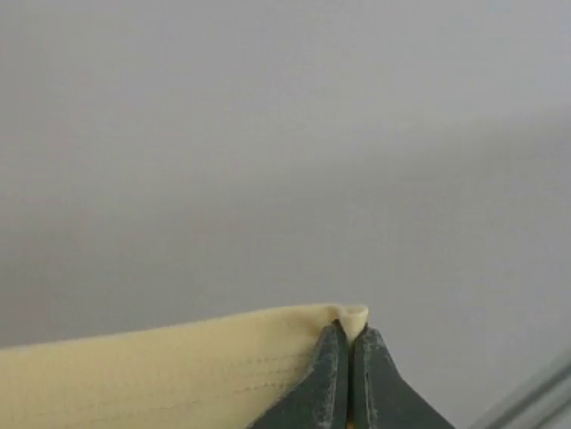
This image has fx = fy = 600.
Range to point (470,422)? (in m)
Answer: ~0.457 m
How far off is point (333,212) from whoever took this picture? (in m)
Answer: ~0.324 m
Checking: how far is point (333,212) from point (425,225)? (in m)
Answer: ~0.059 m
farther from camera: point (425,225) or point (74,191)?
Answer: point (425,225)
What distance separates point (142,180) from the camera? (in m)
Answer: ~0.290 m
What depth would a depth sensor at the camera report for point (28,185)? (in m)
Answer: ~0.278 m
